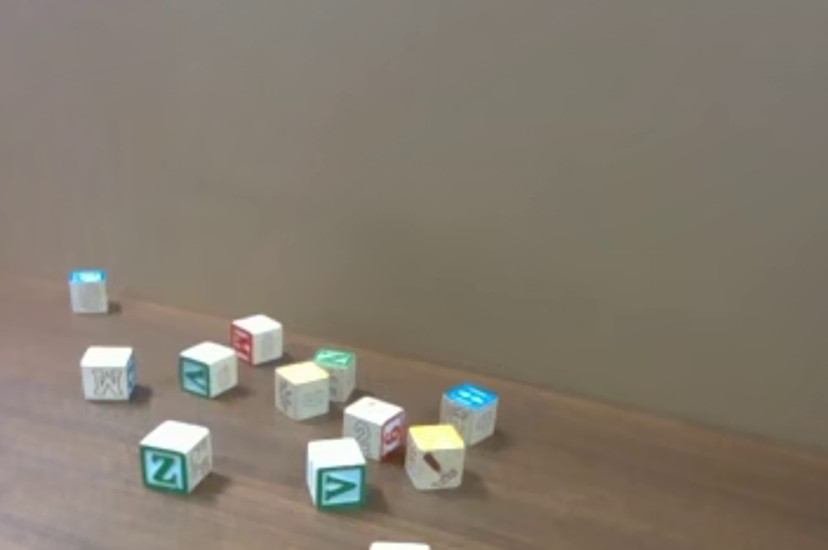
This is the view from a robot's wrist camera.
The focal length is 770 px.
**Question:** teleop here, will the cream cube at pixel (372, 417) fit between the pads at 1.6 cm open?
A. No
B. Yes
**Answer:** A

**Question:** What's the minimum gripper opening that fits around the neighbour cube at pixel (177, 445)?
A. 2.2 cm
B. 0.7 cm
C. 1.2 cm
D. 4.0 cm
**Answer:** D

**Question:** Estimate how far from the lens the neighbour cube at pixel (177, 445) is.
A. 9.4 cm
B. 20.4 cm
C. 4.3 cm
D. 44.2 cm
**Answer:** D

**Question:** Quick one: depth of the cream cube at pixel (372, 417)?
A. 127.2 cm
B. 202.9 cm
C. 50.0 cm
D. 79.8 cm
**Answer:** C

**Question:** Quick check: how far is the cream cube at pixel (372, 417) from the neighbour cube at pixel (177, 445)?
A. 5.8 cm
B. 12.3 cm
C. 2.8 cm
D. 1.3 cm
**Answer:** B

